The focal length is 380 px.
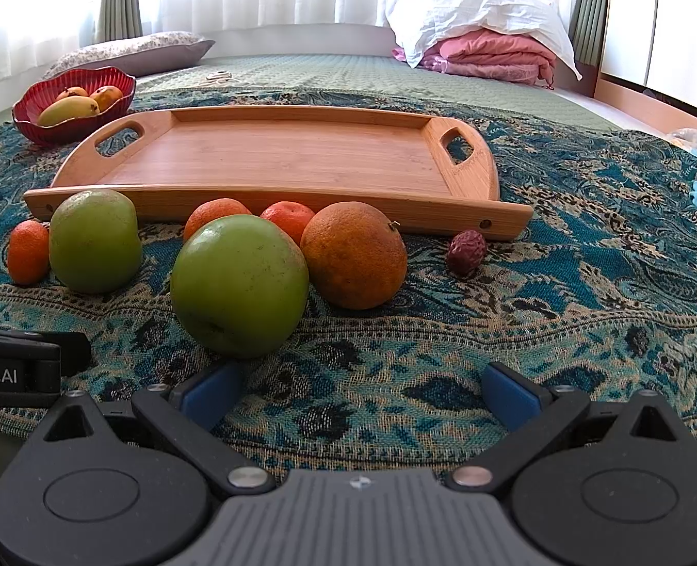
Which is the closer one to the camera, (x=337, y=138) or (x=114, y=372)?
(x=114, y=372)

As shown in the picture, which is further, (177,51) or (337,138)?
(177,51)

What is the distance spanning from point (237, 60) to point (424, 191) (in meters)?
1.35

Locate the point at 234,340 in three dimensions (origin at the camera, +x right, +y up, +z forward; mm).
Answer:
(-37, -19, 122)

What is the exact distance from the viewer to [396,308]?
179mm

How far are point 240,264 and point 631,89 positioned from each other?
174.6 cm

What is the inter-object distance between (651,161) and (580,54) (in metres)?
1.26

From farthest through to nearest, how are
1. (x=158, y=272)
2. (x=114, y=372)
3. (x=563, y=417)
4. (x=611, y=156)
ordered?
(x=611, y=156) > (x=158, y=272) > (x=114, y=372) > (x=563, y=417)

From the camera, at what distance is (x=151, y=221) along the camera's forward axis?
235 mm

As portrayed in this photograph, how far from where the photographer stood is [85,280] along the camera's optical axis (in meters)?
0.16

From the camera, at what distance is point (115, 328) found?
158 mm

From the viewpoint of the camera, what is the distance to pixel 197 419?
94 millimetres

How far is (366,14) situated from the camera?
4.545 ft

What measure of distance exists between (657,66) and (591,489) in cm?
156.2

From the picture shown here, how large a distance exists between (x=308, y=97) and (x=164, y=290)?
1.615 feet

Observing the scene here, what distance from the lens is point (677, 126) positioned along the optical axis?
0.85 metres

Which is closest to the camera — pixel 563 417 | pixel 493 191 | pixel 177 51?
pixel 563 417

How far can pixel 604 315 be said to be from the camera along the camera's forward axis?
16.5cm

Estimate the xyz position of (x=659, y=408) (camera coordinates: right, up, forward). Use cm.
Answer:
(7.1, -3.0, 6.4)

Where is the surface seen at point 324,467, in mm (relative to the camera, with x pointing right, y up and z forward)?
(-8, -58, 112)

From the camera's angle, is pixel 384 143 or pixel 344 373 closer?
pixel 344 373

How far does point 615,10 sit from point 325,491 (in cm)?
191.7

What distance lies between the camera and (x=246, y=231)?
0.413ft
